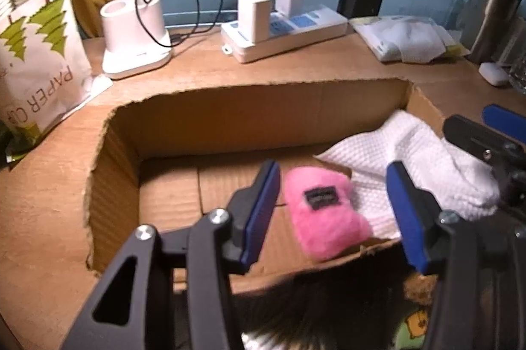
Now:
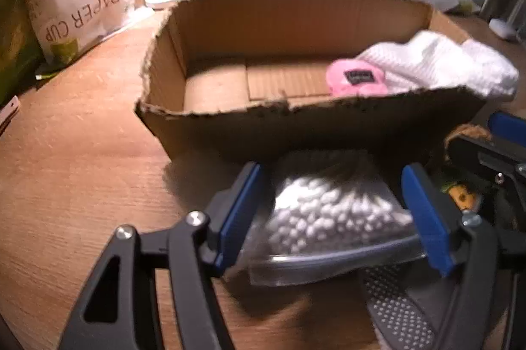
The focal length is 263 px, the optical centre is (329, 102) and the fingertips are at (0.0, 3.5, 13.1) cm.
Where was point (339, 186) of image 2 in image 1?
[284, 339]
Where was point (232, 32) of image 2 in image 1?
[178, 135]
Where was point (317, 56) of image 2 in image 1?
[276, 151]
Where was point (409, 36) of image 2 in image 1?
[384, 117]
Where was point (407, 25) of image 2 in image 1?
[381, 106]
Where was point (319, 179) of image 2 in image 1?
[267, 333]
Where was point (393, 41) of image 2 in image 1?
[363, 129]
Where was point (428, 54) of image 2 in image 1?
[403, 146]
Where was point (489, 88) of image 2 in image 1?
[468, 210]
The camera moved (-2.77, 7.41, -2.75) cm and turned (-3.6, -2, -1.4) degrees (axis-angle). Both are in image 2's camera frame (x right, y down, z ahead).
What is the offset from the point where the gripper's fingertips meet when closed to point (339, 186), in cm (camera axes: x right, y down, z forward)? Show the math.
Same point in image 1: (284, 339)
Lens distortion: too large to triangulate
Estimated depth ~ 12.4 cm
Right of the camera = (x - centre x) * depth / focal length = (339 - 329) * 12.4 / 263 = 0.5 cm
Down from the camera = (y - centre y) * depth / focal length = (186 - 102) * 12.4 / 263 = 4.0 cm
Offset = (right, down, depth) - fingertips = (0.5, 4.0, 12.4) - (0.0, 3.5, 13.1) = (0.5, 0.5, -0.7) cm
Between the fingers? yes
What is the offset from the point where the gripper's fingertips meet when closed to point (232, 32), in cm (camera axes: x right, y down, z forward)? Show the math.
Same point in image 1: (178, 135)
Lens distortion: too large to triangulate
Estimated depth ~ 21.7 cm
Right of the camera ~ -8.7 cm
Down from the camera ~ -6.3 cm
Offset = (right, down, depth) - fingertips = (-8.7, -6.3, 21.7) - (0.0, 3.5, 13.1) = (-8.7, -9.8, 8.6) cm
Between the fingers? no
